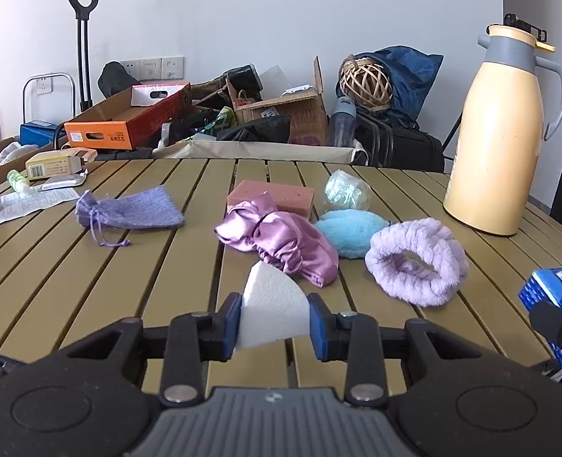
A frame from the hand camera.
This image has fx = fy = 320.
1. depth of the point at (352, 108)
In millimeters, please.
roughly 809 mm
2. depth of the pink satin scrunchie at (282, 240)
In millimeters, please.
roughly 283 mm
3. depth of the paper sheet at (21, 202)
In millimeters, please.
roughly 411 mm
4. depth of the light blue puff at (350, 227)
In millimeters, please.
roughly 333 mm
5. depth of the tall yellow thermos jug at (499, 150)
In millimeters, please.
roughly 358 mm
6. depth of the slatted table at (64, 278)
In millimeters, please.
roughly 262 mm
